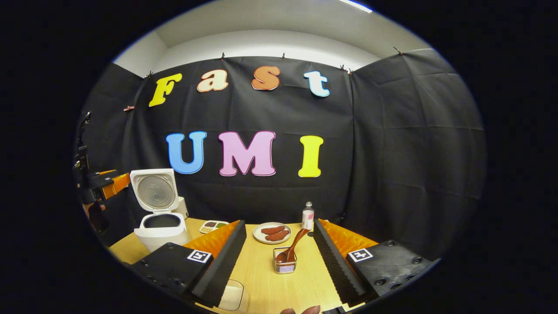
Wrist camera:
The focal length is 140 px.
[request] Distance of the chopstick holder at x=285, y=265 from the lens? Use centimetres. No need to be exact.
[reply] 33 cm.
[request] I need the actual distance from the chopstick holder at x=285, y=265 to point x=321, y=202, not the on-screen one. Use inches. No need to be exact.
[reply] 26 in.
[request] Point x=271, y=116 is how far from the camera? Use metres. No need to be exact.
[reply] 0.87 m.
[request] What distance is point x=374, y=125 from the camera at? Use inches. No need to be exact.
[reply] 31 in.
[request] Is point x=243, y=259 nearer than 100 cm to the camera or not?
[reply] Yes.
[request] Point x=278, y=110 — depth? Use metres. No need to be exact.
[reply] 0.88 m.
